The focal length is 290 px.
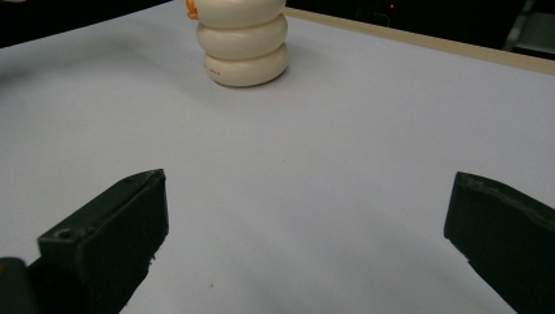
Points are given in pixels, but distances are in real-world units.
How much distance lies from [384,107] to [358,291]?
0.18 metres

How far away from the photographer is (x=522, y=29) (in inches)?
48.08

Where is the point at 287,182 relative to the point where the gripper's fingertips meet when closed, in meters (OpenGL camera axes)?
(-0.001, -0.013, -0.107)

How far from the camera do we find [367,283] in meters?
0.16

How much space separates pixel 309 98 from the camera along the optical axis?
11.93 inches

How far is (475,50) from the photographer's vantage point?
39.2 cm

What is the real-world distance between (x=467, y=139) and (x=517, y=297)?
207 millimetres

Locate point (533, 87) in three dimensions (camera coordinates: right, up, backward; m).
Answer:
(0.261, 0.071, -0.288)

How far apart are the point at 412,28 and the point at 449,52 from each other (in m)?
1.28

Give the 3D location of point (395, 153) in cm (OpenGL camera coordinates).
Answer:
(9.7, 0.3, -23.2)

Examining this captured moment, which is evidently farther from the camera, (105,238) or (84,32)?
(84,32)

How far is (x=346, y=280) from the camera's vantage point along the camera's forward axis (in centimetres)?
16.1

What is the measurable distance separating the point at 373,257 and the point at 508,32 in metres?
1.56

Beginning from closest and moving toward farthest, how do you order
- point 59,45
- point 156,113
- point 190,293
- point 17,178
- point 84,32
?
point 190,293, point 17,178, point 156,113, point 59,45, point 84,32

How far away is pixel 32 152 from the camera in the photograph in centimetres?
27.1

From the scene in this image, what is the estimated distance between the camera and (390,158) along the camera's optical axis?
228 millimetres

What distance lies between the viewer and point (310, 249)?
17.7 cm

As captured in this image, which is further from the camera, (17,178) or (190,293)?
(17,178)

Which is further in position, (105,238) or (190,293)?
(190,293)

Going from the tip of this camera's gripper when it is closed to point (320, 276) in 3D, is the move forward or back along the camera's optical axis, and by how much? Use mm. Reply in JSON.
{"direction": "forward", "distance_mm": 52}

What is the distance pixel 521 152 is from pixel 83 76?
49.9cm

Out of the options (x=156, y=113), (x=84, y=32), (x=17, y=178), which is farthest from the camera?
(x=84, y=32)

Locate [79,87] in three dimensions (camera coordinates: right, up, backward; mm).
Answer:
(-255, 90, -364)

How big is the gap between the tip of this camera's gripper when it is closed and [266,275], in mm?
85

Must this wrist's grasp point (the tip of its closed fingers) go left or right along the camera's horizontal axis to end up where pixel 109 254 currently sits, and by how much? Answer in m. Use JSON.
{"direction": "left", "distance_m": 0.046}

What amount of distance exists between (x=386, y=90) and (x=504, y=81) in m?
0.12

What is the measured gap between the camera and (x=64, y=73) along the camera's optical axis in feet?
1.31
